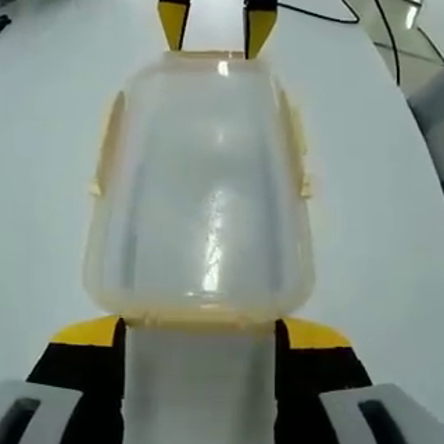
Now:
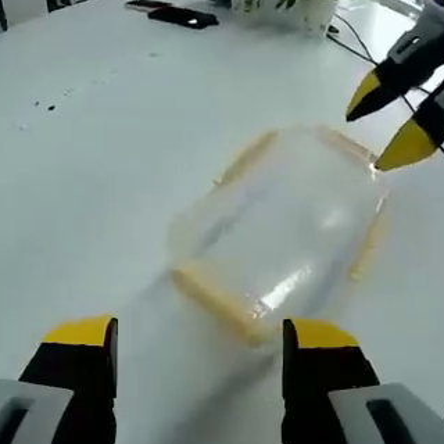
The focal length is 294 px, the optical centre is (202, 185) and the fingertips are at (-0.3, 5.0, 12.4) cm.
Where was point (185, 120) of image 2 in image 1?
[29, 137]
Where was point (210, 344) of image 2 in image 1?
[211, 354]
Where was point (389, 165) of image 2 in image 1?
[255, 51]
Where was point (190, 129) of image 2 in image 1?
[40, 144]
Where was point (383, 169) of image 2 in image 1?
[254, 57]
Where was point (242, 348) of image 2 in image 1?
[248, 337]
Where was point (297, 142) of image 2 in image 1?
[151, 85]
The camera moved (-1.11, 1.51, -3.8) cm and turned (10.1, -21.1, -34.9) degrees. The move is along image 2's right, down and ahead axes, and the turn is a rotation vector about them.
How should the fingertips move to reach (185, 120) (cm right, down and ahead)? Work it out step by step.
In image 1: (29, 137)
Lens distortion: too large to triangulate
Depth by eye ≈ 35.3 cm
Right of the camera ≈ -2.1 cm
Down from the camera ≈ -8.0 cm
Offset = (right, down, depth) - fingertips = (-2.1, -8.0, 35.3) - (-0.3, 5.0, 12.4) = (-1.8, -13.0, 22.9) cm
Would closing now pinch that exact spot? no
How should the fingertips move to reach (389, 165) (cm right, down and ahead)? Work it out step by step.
In image 1: (255, 51)
Lens distortion: too large to triangulate
Depth by eye ≈ 17.8 cm
Right of the camera ≈ 13.3 cm
Down from the camera ≈ -1.4 cm
Offset = (right, down, depth) - fingertips = (13.3, -1.4, 17.8) - (-0.3, 5.0, 12.4) = (13.6, -6.4, 5.4) cm
Would closing now pinch that exact spot? no
